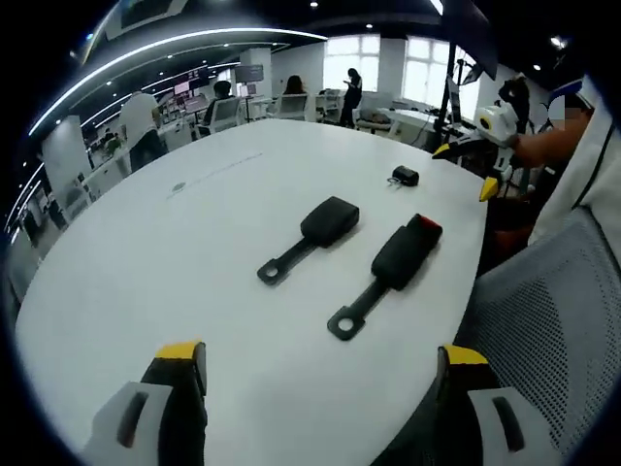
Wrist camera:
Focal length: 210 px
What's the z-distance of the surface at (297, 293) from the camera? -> Around 20.7 centimeters
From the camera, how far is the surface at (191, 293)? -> Around 19.5 centimeters
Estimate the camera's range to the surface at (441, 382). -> Around 6.9 centimeters
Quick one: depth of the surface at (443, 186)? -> Around 40.8 centimeters
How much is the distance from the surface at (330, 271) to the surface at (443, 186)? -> Around 37.7 centimeters
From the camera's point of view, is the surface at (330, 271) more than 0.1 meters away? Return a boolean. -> True
